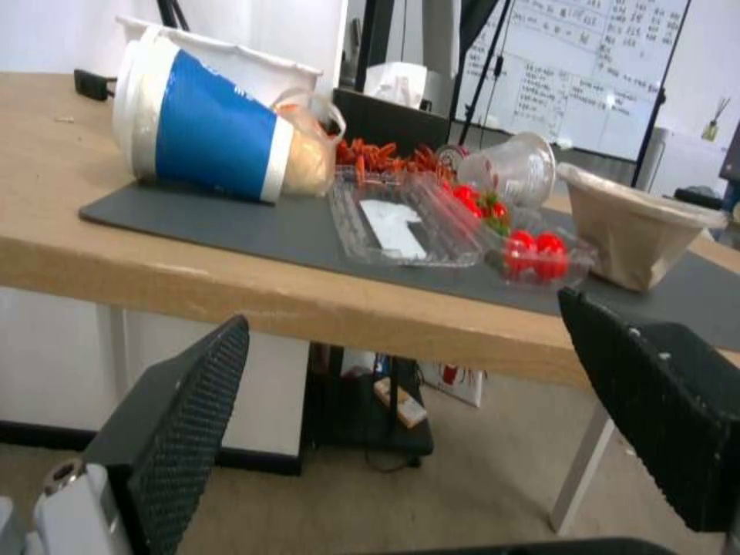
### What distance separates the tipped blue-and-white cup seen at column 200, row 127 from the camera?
276 millimeters

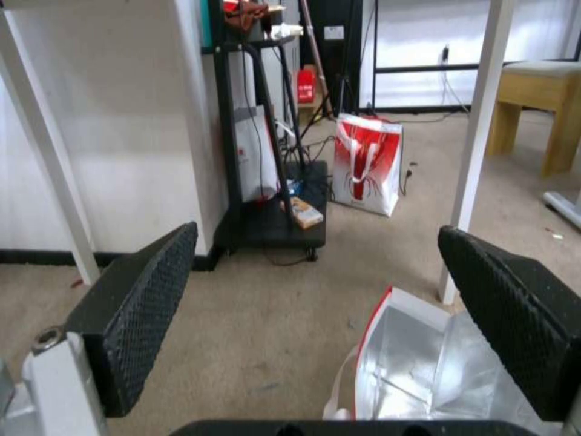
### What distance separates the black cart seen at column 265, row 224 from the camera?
1139 millimeters

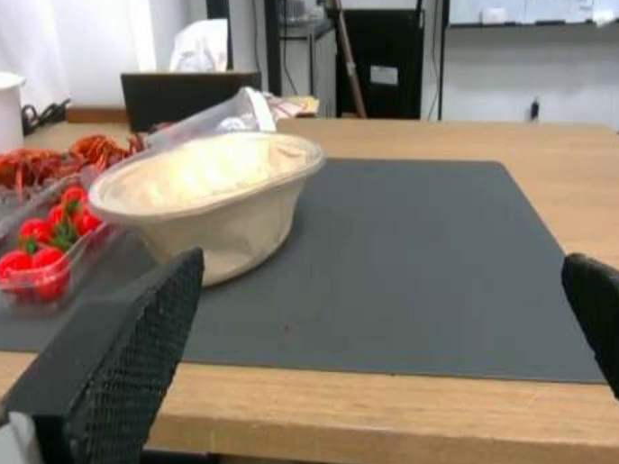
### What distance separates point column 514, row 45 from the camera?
2609 millimeters

